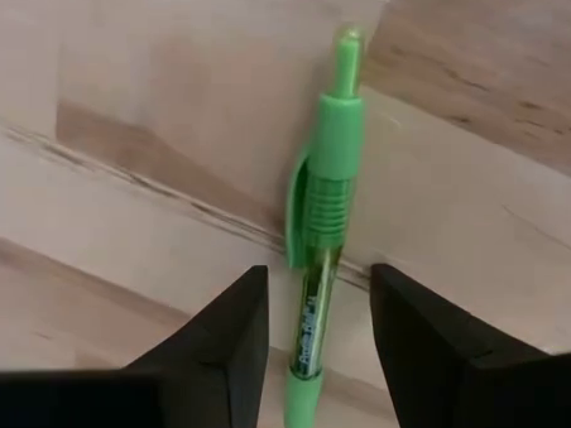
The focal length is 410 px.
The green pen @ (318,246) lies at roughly 9.6 centimetres from the camera.
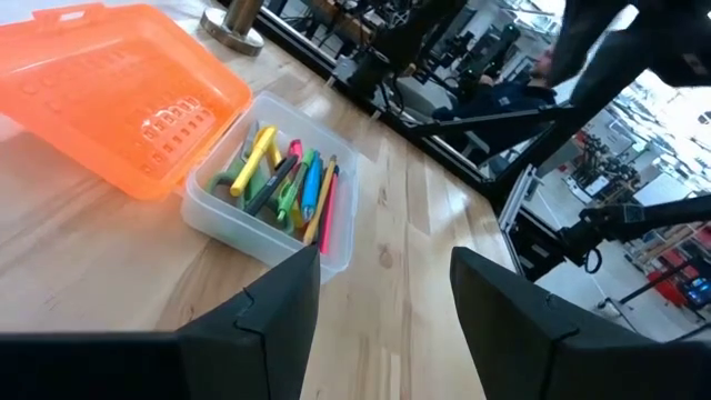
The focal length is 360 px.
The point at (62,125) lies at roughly 21.1 centimetres from the camera.
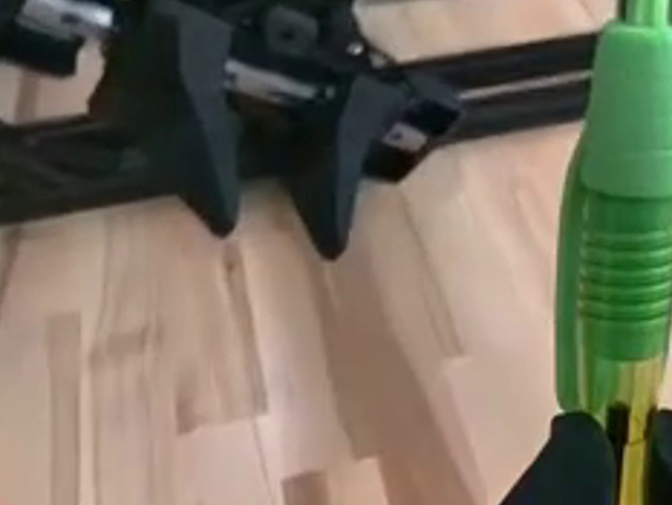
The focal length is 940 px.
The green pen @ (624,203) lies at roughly 9.3 centimetres from the camera.
